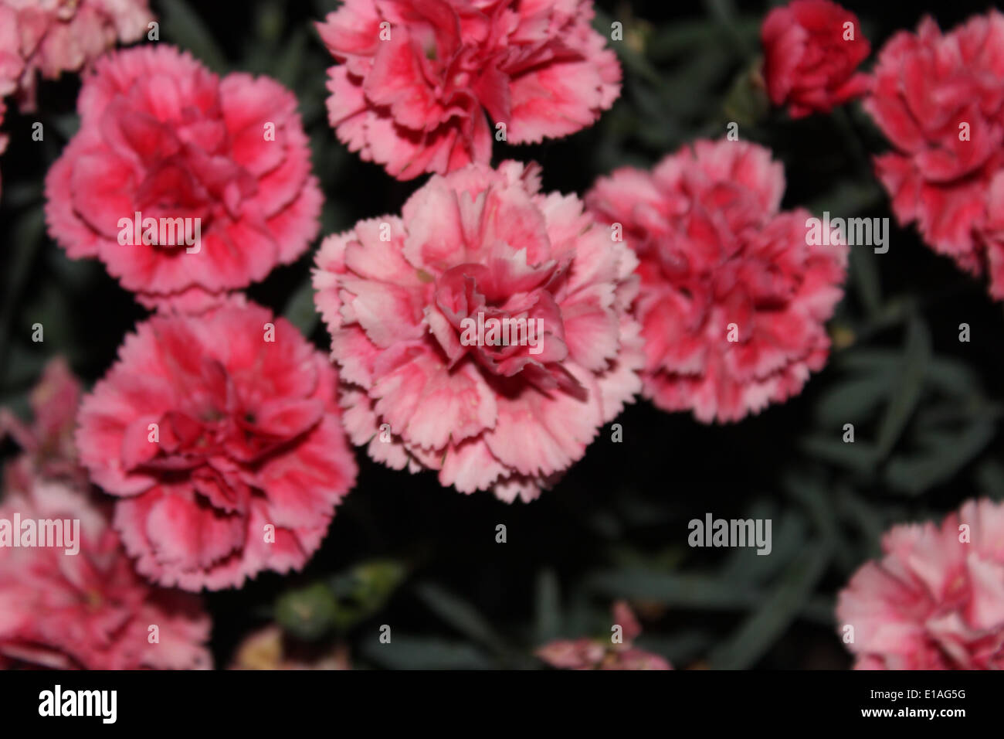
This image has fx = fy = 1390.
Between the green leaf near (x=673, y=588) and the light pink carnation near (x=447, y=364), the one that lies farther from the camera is the green leaf.
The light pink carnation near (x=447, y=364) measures 5.1 cm across.
